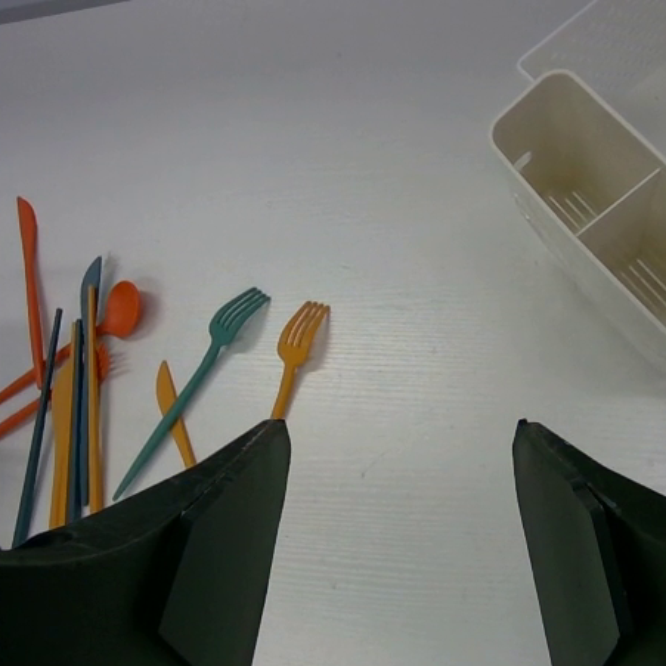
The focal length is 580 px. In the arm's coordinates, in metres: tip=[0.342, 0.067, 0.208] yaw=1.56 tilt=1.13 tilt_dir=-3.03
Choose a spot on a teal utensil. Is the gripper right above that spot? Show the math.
Teal utensil: pixel (24, 517)
Where the gripper would land: (494, 475)
Gap right in the image ~ -0.343 m
Gap up in the image ~ -0.025 m
Image right, in the arm's axes = (cos(yaw), sin(yaw)) = (cos(1.56), sin(1.56)) = (0.011, 1.000)
Image up, in the arm's axes = (-sin(yaw), cos(yaw)) = (-1.000, 0.011)
Move = gap right * image right + gap up * image up = -0.343 * (0.011, 1.000) + (-0.025) * (-1.000, 0.011) = (0.021, -0.343) m
Goal = tip + move = (0.342, 0.067) + (0.021, -0.343) = (0.363, -0.276) m
Distance to move = sqrt(0.021**2 + (-0.343)**2) = 0.344 m
Lined up (within 0.02 m)? 0.344 >= 0.02, so no
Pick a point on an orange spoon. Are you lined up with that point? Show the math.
Orange spoon: pixel (123, 309)
Where the gripper would land: (494, 475)
Gap right in the image ~ -0.263 m
Gap up in the image ~ 0.123 m
Image right, in the arm's axes = (cos(yaw), sin(yaw)) = (cos(1.56), sin(1.56)) = (0.011, 1.000)
Image up, in the arm's axes = (-sin(yaw), cos(yaw)) = (-1.000, 0.011)
Move = gap right * image right + gap up * image up = -0.263 * (0.011, 1.000) + 0.123 * (-1.000, 0.011) = (-0.126, -0.262) m
Goal = tip + move = (0.342, 0.067) + (-0.126, -0.262) = (0.216, -0.195) m
Distance to move = sqrt((-0.126)**2 + (-0.262)**2) = 0.291 m
Lined up (within 0.02 m)? 0.291 >= 0.02, so no
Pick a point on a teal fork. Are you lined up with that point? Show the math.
Teal fork: pixel (244, 306)
Where the gripper would land: (494, 475)
Gap right in the image ~ -0.168 m
Gap up in the image ~ 0.119 m
Image right, in the arm's axes = (cos(yaw), sin(yaw)) = (cos(1.56), sin(1.56)) = (0.011, 1.000)
Image up, in the arm's axes = (-sin(yaw), cos(yaw)) = (-1.000, 0.011)
Move = gap right * image right + gap up * image up = -0.168 * (0.011, 1.000) + 0.119 * (-1.000, 0.011) = (-0.121, -0.167) m
Goal = tip + move = (0.342, 0.067) + (-0.121, -0.167) = (0.221, -0.100) m
Distance to move = sqrt((-0.121)**2 + (-0.167)**2) = 0.206 m
Lined up (within 0.02 m)? 0.206 >= 0.02, so no
